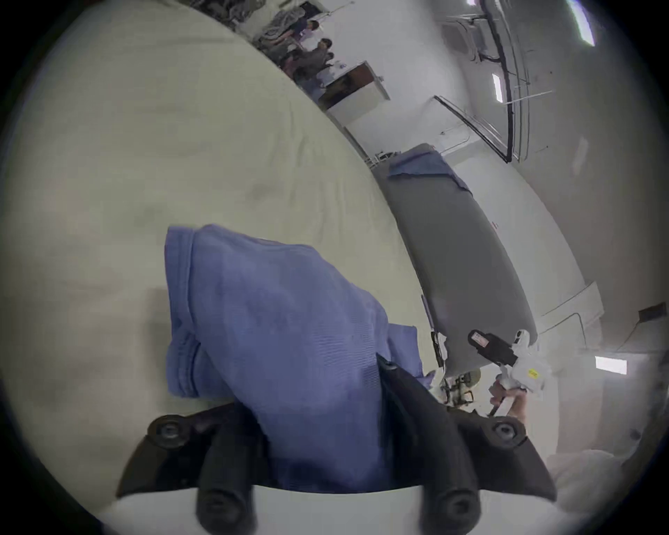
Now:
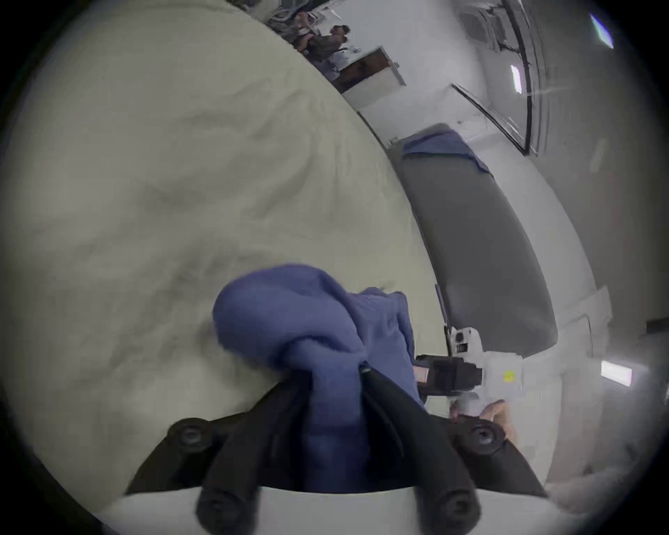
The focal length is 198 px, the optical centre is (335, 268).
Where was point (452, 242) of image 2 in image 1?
[435, 256]
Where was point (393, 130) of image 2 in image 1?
[378, 145]
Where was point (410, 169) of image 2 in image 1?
[396, 189]
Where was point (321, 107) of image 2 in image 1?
[319, 151]
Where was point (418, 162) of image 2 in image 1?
[402, 183]
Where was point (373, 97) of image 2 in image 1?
[359, 113]
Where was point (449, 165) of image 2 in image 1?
[431, 186]
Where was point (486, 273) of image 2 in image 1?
[466, 281]
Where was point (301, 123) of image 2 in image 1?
[309, 179]
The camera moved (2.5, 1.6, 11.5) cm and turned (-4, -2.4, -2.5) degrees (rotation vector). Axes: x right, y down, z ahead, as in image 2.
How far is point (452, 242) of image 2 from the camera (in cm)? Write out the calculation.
Match in image 1: (435, 256)
Lens distortion: too large to triangulate
Depth: about 82.4 cm
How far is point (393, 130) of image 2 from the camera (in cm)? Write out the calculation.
Match in image 1: (378, 145)
Lens distortion: too large to triangulate
Depth: about 638.5 cm
